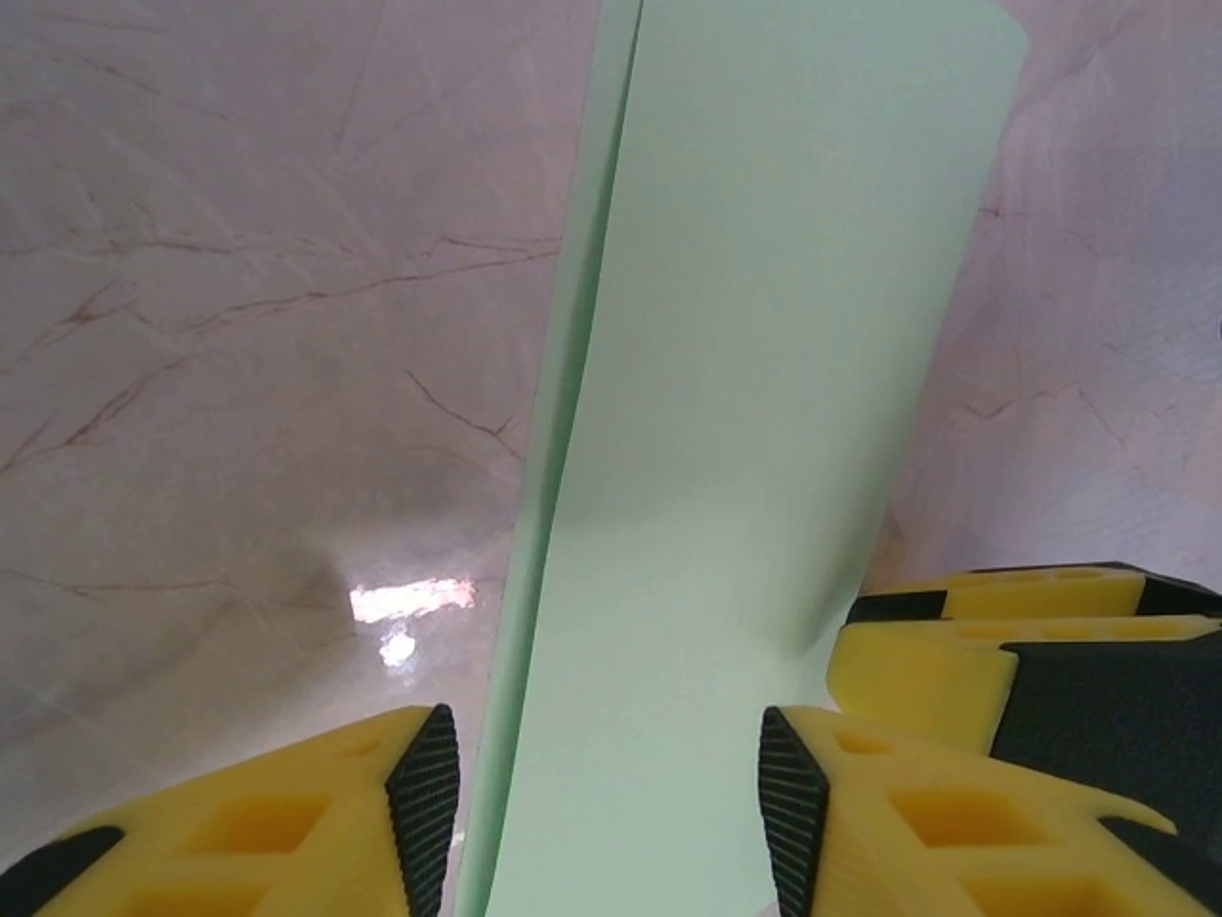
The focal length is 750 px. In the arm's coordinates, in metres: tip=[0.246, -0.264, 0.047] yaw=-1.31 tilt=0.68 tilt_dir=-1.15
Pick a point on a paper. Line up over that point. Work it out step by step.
Paper: at (745, 383)
Where the gripper would land: (482, 639)
Error right in the image ≈ 0.054 m
Error up in the image ≈ 0.031 m
Image right, in the arm's axes = (cos(yaw), sin(yaw)) = (cos(-1.31), sin(-1.31)) = (0.258, -0.966)
Image up, in the arm's axes = (-sin(yaw), cos(yaw)) = (0.966, 0.258)
Move = error right × image right + error up × image up = 0.054 × (0.258, -0.966) + 0.031 × (0.966, 0.258) = (0.044, -0.044) m
Goal = tip + move = (0.246, -0.264) + (0.044, -0.044) = (0.290, -0.308) m
Distance to move = √(0.044² + (-0.044)²) = 0.062 m
Lined up to begin with (within 0.02 m)? 0.062 ≥ 0.02, so no
